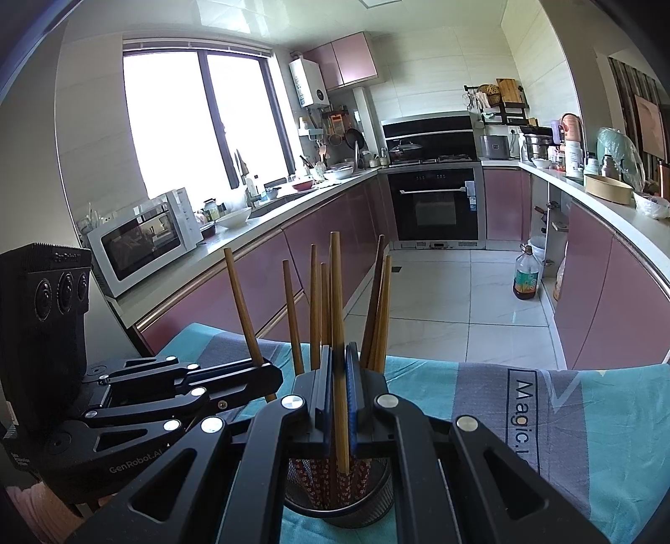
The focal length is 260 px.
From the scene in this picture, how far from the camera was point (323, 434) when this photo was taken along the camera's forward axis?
0.213ft

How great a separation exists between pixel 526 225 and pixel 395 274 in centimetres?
121.2

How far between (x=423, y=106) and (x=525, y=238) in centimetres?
159.8

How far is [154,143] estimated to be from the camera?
1017 mm

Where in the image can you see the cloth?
(586,418)

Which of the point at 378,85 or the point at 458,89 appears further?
the point at 378,85

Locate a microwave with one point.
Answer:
[142,238]

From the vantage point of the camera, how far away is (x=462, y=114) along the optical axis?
179.2cm

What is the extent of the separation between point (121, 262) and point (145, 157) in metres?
0.821

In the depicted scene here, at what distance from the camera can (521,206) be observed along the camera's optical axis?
1637 mm

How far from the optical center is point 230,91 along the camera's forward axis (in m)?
1.436

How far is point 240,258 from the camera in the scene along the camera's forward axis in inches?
33.61

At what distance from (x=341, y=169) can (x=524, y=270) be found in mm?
1549

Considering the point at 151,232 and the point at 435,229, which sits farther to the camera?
the point at 435,229

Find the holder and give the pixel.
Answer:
(356,506)

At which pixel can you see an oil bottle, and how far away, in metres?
(526,274), 1.268 metres

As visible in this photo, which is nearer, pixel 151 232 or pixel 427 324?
pixel 151 232

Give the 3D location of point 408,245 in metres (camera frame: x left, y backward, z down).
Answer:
(-0.677, -2.361, -0.422)

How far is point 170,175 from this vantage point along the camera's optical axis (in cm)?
116.8

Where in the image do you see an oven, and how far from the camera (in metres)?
(435, 205), 2.039 metres

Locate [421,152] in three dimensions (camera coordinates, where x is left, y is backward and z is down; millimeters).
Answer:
(-783, -2039, -1265)

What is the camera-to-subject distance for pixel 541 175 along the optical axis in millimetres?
993
